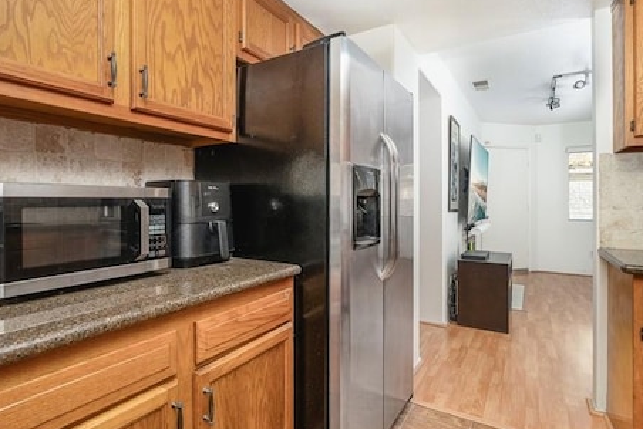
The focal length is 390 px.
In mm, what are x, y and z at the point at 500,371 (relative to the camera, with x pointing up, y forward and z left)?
(-1080, 2816, -1216)

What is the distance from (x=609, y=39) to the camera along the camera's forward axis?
7.51 feet

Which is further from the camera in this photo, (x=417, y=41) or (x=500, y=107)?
(x=500, y=107)

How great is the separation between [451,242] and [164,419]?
11.6 feet

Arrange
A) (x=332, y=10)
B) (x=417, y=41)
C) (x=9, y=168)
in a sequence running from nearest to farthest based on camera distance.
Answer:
1. (x=9, y=168)
2. (x=332, y=10)
3. (x=417, y=41)

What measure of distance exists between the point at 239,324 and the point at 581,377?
2.56 m

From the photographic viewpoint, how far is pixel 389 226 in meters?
1.83

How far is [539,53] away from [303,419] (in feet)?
10.9

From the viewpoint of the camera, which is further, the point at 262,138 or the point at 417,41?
the point at 417,41

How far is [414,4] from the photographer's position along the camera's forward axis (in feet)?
7.22

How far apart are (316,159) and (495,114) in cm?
501

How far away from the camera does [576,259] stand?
20.9ft

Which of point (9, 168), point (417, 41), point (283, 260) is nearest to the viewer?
point (9, 168)

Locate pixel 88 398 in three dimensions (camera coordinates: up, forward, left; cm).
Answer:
(-41, 84, 53)

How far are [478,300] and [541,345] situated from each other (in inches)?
22.8

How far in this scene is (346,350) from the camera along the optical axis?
1.54 metres

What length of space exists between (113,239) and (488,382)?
2482mm

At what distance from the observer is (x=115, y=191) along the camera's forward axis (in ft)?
3.83

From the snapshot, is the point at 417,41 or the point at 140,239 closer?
the point at 140,239

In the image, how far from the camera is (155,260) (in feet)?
4.21

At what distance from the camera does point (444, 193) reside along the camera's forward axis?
12.3 ft

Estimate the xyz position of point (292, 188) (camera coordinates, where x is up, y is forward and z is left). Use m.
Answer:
(0.11, 1.59, 0.13)

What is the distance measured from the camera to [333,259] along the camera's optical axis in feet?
4.94
